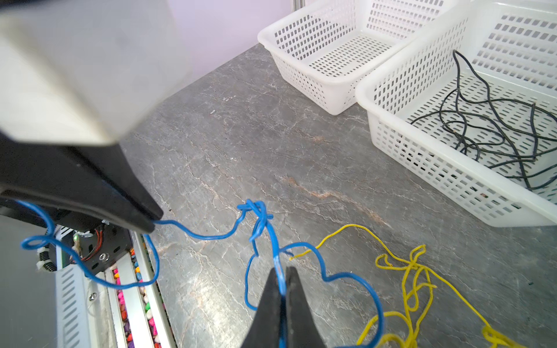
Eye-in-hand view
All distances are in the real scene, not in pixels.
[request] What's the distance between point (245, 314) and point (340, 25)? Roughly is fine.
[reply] around 62 cm
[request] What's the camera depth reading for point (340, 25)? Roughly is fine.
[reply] around 52 cm
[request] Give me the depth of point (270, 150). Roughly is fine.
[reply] around 38 cm
